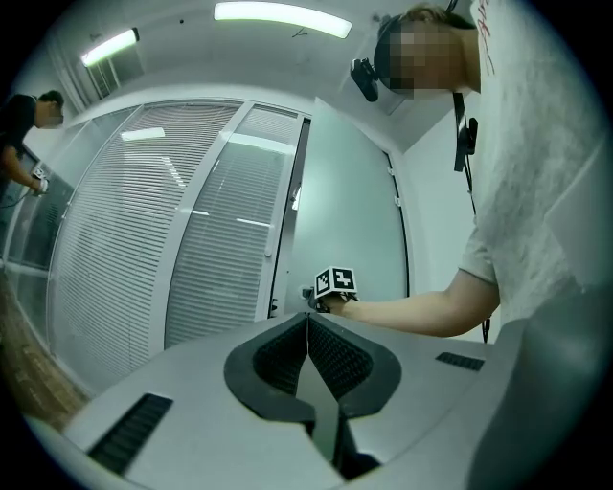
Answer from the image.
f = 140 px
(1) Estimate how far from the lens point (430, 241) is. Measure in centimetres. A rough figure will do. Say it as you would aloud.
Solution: Ninety-three centimetres
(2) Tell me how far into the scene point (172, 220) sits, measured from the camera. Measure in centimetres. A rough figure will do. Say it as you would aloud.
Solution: Fifty-four centimetres
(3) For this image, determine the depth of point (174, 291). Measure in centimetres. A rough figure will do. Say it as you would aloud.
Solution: Forty-eight centimetres
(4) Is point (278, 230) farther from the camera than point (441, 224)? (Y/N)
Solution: N
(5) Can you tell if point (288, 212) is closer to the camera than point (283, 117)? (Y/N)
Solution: Y
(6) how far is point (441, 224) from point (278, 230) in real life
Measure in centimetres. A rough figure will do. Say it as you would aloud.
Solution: One hundred seventeen centimetres
